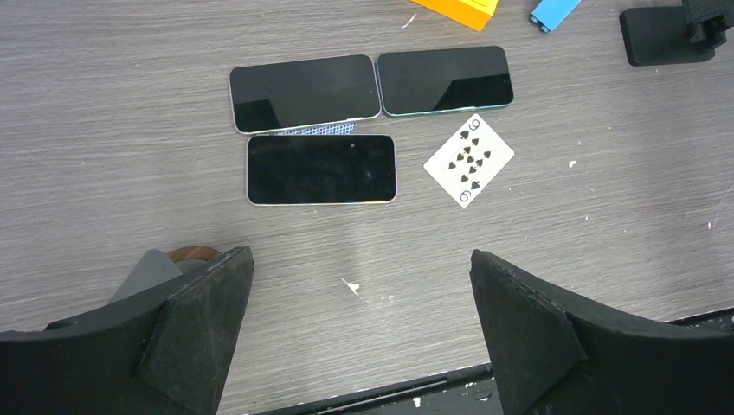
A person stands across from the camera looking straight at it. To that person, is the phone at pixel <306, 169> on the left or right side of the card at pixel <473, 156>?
Right

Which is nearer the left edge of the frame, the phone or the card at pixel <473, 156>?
The phone

